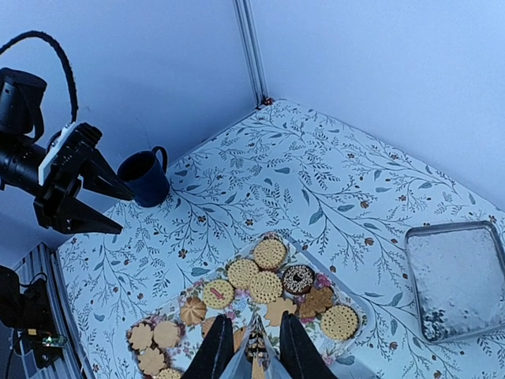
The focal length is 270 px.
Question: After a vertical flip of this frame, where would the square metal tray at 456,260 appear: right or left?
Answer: Right.

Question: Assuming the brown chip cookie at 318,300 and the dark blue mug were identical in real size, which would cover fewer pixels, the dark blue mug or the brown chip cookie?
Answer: The dark blue mug.

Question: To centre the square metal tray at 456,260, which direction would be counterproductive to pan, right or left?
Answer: Left.

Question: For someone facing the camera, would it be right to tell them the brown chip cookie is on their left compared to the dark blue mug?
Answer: Yes.

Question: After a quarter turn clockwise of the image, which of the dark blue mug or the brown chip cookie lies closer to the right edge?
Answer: The dark blue mug.

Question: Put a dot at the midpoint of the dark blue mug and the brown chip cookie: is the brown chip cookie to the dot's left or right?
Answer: Right.

